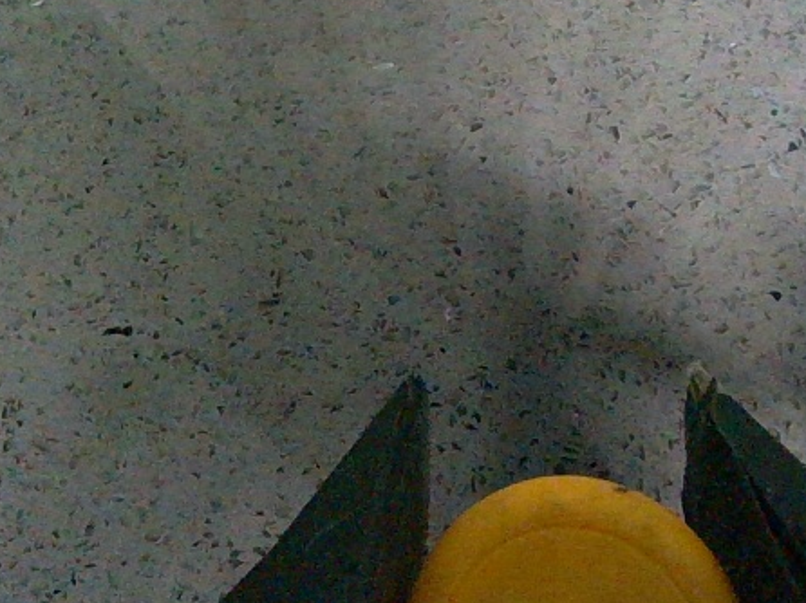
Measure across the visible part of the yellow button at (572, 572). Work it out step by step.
Physical size ≈ 3.2 cm
Edge pixels: (421, 572), (721, 572)
Apparent size = 721 − 421 = 300 px
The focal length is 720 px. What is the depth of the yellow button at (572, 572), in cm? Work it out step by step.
Distance from the camera = focal length × physical size / apparent size = 720 × 3.2 / 300 = 7.7 cm
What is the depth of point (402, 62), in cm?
19.0
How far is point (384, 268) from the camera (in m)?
0.17
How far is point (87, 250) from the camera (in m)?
0.17
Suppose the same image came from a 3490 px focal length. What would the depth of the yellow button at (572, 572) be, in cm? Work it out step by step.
Distance from the camera = focal length × physical size / apparent size = 3490 × 3.2 / 300 = 37.2 cm
